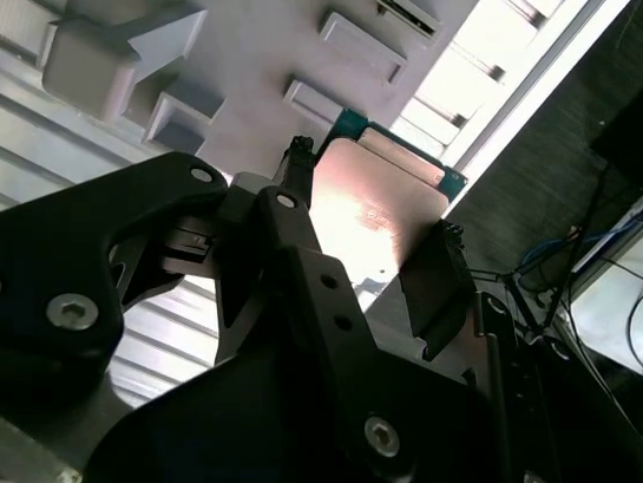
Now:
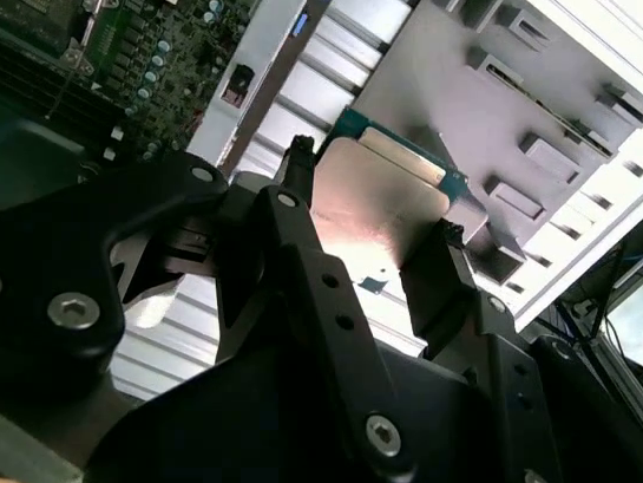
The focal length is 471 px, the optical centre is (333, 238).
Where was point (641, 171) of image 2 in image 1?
[498, 72]
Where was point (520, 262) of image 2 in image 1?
hidden
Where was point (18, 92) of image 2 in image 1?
out of view
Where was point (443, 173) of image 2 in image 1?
moved
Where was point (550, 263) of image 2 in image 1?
hidden
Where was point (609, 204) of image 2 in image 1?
[463, 122]
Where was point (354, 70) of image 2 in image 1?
out of view
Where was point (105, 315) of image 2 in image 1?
on the gripper
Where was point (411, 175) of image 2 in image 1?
moved
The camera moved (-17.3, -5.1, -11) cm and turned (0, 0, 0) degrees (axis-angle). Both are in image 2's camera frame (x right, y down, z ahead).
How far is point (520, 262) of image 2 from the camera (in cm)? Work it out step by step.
Match in image 1: hidden, so can't triangulate
Estimated depth ≈ 42.5 cm
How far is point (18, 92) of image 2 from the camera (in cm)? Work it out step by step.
Match in image 1: out of view, so can't triangulate
Estimated depth ≈ 36.5 cm
